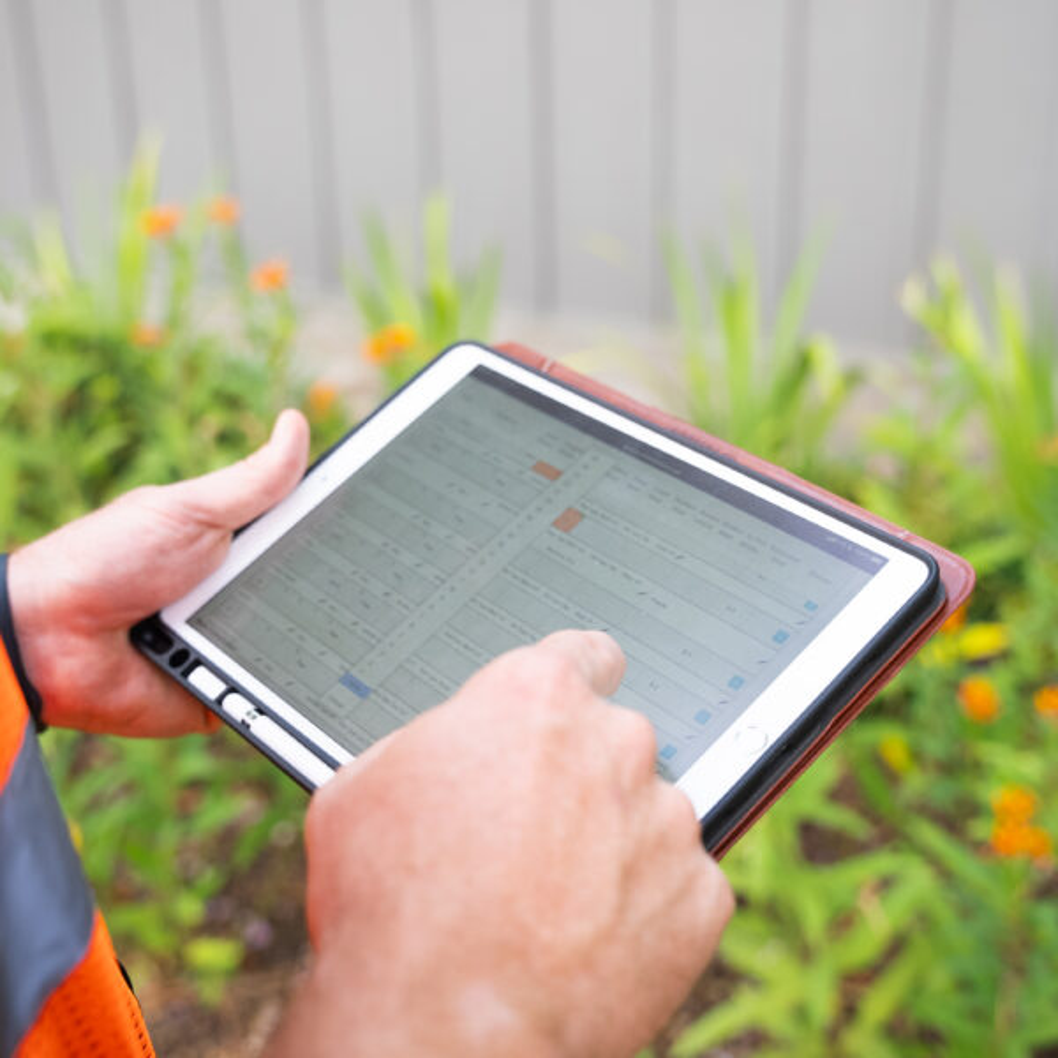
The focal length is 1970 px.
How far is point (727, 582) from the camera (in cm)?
71.5
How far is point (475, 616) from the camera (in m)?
0.739
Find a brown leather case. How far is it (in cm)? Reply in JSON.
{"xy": [817, 494], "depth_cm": 73.3}
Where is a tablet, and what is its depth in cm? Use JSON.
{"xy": [536, 563], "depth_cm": 74.5}
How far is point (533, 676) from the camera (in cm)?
62.9
